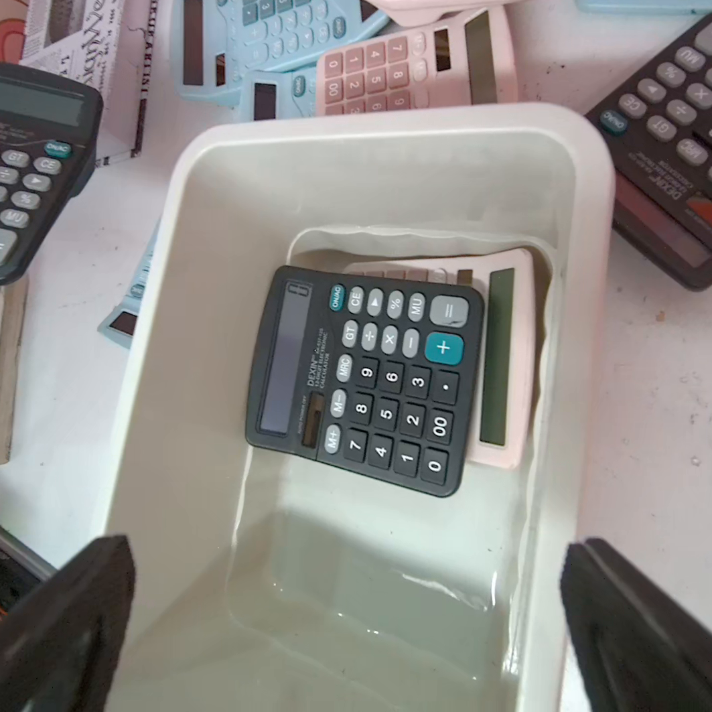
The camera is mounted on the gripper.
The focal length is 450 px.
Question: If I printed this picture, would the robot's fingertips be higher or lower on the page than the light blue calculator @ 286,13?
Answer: Lower.

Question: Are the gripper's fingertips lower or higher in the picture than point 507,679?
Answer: Higher.

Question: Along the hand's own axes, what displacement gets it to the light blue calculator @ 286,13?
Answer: 65 millimetres to the left, 129 millimetres up, 401 millimetres forward.

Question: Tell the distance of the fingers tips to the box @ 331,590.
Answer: 261 millimetres.

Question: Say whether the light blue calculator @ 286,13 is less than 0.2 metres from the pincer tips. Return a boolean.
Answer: False

